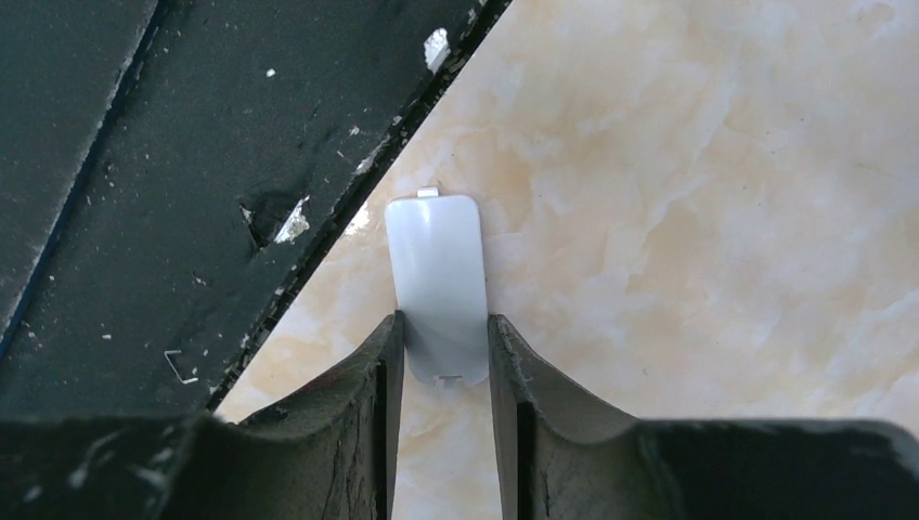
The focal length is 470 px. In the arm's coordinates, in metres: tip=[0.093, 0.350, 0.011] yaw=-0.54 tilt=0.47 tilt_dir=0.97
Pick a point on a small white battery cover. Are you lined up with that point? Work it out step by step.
Small white battery cover: pixel (435, 260)
Spot straight below the gripper: (447, 327)
Gap right in the picture ≈ -0.004 m
Gap up in the picture ≈ 0.023 m
Picture right, in the arm's axes = (cos(yaw), sin(yaw)) = (cos(-0.54), sin(-0.54)) = (0.858, -0.514)
Picture up, in the arm's axes = (-sin(yaw), cos(yaw)) = (0.514, 0.858)
Move = gap right * picture right + gap up * picture up = -0.004 * (0.858, -0.514) + 0.023 * (0.514, 0.858) = (0.008, 0.022) m
Target = tip + move = (0.093, 0.350) + (0.008, 0.022) = (0.101, 0.372) m
Distance to move = sqrt(0.008^2 + 0.022^2) = 0.023 m
Lined up (within 0.02 m)? 0.023 >= 0.02, so no
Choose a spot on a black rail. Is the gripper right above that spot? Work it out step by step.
Black rail: pixel (163, 163)
Spot straight below the gripper: (447, 327)
Gap right in the picture ≈ -0.078 m
Gap up in the picture ≈ 0.052 m
Picture right, in the arm's axes = (cos(yaw), sin(yaw)) = (cos(-0.54), sin(-0.54)) = (0.858, -0.514)
Picture up, in the arm's axes = (-sin(yaw), cos(yaw)) = (0.514, 0.858)
Move = gap right * picture right + gap up * picture up = -0.078 * (0.858, -0.514) + 0.052 * (0.514, 0.858) = (-0.040, 0.085) m
Target = tip + move = (0.093, 0.350) + (-0.040, 0.085) = (0.053, 0.435) m
Distance to move = sqrt((-0.040)^2 + 0.085^2) = 0.094 m
Lined up (within 0.02 m)? 0.094 >= 0.02, so no
